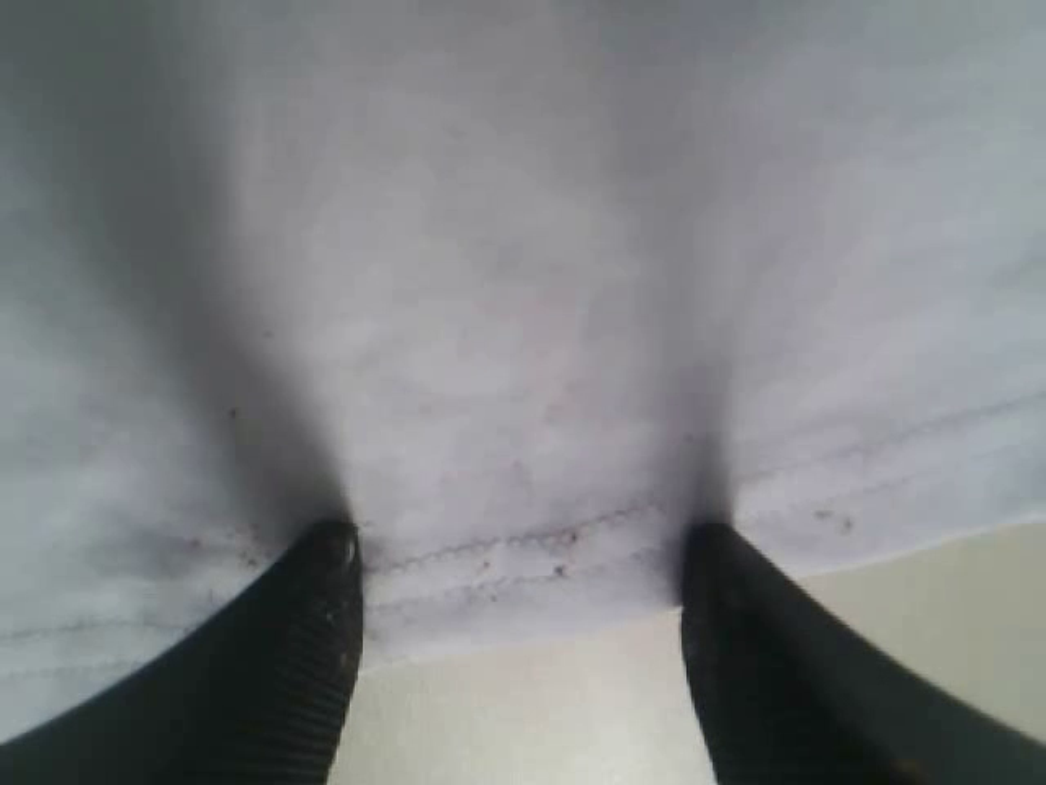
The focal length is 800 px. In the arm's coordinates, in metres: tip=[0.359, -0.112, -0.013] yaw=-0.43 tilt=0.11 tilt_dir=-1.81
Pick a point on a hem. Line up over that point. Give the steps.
Hem: at (491, 571)
Where the gripper would land: (517, 574)
Gap right in the image ≈ -0.004 m
Gap up in the image ≈ 0.001 m
Image right, in the arm's axes = (cos(yaw), sin(yaw)) = (cos(-0.43), sin(-0.43)) = (0.909, -0.417)
Image up, in the arm's axes = (-sin(yaw), cos(yaw)) = (0.417, 0.909)
Move = gap right * image right + gap up * image up = -0.004 * (0.909, -0.417) + 0.001 * (0.417, 0.909) = (-0.003, 0.003) m
Target = tip + move = (0.359, -0.112) + (-0.003, 0.003) = (0.356, -0.109) m
Distance to move = sqrt((-0.003)^2 + 0.003^2) = 0.004 m
Lined up to begin with (within 0.02 m)? 0.004 < 0.02, so yes
